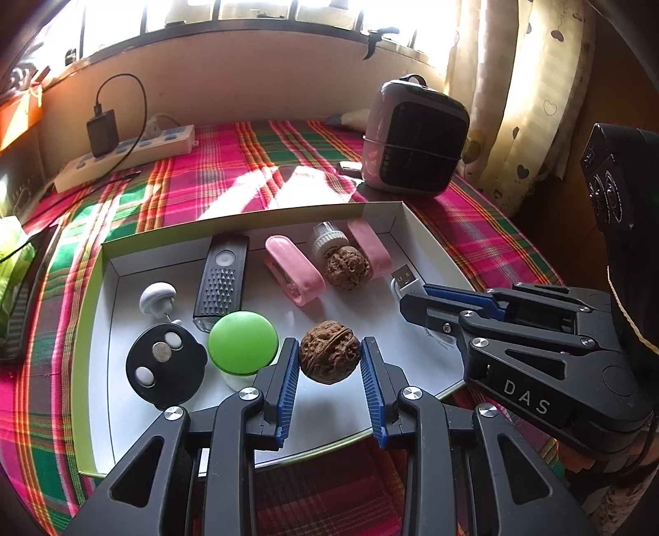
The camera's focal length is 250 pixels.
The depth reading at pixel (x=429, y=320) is 5.0 in.
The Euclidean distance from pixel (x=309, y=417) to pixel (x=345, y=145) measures 15.1 in.
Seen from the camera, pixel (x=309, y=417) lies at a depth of 4.7 in.
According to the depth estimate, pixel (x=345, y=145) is 14.5 in from the camera.
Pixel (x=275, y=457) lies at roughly 4.0 in from the camera.
